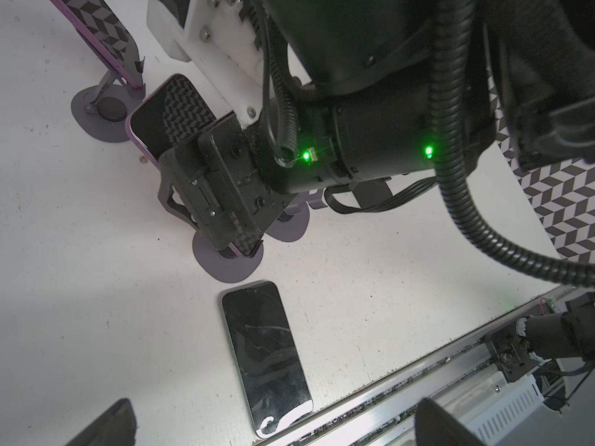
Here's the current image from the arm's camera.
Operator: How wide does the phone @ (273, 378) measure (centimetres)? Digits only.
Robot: 7.1
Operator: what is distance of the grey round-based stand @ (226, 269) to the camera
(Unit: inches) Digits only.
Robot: 13.3
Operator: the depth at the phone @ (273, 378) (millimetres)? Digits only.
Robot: 312
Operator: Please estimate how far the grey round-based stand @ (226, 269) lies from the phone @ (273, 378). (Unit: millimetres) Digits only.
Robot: 125
